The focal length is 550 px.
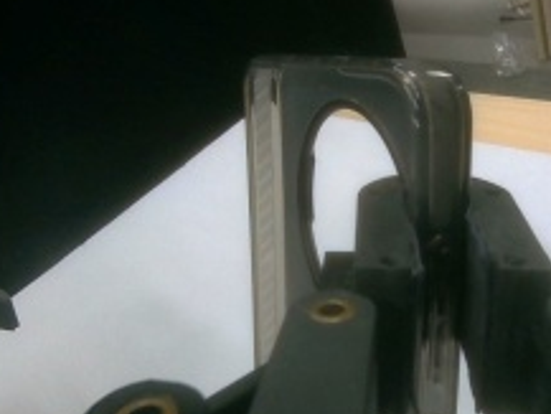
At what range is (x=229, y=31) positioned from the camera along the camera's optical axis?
1.338 meters

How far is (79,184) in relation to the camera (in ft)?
3.711

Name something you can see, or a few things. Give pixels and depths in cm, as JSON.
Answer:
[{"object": "thin case wall", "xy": [425, 209], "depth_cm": 9.1}]

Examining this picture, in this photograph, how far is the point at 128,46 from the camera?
45.87 inches

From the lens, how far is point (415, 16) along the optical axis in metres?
2.412

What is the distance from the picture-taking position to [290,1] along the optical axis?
4.781 ft

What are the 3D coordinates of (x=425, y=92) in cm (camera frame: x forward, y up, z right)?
(8.8, 1.9, 2.5)

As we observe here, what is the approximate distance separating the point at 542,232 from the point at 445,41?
6.405 ft

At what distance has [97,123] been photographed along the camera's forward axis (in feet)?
3.739

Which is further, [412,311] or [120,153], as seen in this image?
[120,153]

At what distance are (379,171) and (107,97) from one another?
2.675ft

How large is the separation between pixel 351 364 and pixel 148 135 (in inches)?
47.21

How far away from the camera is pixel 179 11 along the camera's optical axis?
1234 millimetres

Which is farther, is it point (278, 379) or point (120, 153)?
point (120, 153)

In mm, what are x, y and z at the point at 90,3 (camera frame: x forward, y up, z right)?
(1106, 386, -343)

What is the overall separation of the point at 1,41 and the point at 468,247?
1.083 metres

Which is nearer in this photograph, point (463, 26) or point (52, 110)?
point (52, 110)

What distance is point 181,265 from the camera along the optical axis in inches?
18.75
